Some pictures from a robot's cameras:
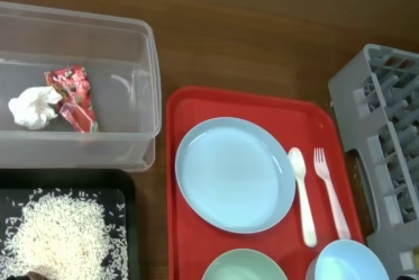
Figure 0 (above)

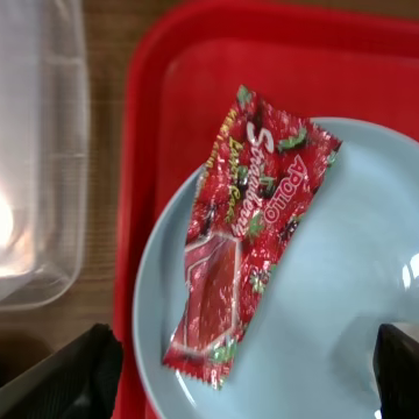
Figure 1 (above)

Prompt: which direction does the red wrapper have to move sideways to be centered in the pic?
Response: left

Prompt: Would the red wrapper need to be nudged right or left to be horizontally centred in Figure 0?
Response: right

